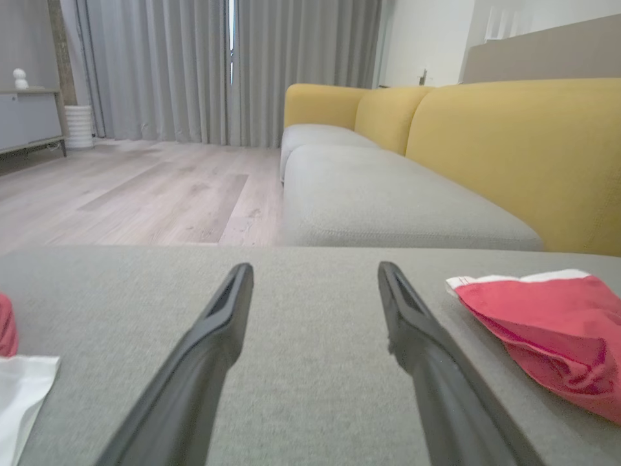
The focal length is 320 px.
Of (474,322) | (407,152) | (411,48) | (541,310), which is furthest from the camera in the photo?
(411,48)

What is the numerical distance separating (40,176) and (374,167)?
2.14 metres

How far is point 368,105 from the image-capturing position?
238.3 centimetres

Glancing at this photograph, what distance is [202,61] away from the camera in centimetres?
326.9

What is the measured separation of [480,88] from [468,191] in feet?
1.48

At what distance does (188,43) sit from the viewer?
3203mm

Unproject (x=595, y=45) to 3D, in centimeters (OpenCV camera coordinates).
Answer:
(90.3, -59.6, 96.7)

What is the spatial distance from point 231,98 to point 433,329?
12.332ft

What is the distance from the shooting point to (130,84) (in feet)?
10.76

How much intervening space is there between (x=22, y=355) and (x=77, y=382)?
0.206ft

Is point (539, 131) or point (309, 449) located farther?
point (539, 131)

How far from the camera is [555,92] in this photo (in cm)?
77.8

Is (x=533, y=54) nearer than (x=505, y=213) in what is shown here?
No

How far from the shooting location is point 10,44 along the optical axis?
2281 millimetres

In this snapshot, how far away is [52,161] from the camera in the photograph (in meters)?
2.33

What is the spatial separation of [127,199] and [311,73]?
2498 millimetres

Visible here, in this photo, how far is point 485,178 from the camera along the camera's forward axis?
38.43 inches

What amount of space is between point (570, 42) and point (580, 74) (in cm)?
14.1

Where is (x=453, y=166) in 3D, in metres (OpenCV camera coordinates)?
(0.530, -0.245, 1.171)

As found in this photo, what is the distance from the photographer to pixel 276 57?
3.32 meters

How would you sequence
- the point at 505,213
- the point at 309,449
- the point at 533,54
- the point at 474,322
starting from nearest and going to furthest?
1. the point at 309,449
2. the point at 474,322
3. the point at 505,213
4. the point at 533,54

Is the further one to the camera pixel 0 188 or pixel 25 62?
pixel 25 62

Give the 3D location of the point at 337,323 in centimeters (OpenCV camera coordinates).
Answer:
(2.5, 8.1, 27.9)
